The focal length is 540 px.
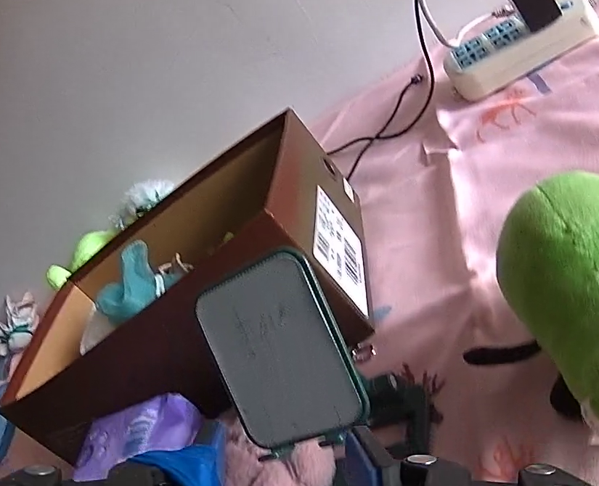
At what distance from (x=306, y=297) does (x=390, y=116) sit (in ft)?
1.410

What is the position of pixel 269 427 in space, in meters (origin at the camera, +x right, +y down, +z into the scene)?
(-0.014, 0.085, 0.239)

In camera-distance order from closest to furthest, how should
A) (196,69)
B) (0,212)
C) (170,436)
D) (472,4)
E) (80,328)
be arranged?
(170,436) < (80,328) < (472,4) < (196,69) < (0,212)

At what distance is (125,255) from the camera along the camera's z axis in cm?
45.0

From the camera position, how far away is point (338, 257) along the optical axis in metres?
0.356

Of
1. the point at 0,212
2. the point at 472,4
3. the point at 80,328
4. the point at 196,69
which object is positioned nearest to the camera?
the point at 80,328

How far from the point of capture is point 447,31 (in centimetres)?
67.3

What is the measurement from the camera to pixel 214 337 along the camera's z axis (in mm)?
249

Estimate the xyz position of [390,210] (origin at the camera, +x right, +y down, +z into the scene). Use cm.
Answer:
(7.6, -2.8, 45.0)

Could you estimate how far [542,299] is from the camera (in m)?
0.203

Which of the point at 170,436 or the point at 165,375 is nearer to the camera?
the point at 170,436

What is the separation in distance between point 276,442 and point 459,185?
246 millimetres

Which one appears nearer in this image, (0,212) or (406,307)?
(406,307)

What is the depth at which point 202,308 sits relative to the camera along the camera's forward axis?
25.2 cm

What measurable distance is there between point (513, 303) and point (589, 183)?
0.213 ft

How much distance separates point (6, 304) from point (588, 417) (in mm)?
1068

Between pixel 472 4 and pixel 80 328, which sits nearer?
pixel 80 328

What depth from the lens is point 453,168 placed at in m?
0.418

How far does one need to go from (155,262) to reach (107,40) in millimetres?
374

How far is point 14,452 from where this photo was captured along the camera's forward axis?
1.979 feet

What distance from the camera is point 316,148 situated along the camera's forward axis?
0.458m

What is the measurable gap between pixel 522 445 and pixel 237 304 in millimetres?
144

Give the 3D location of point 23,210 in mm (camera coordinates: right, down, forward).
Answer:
(-491, -68, 875)
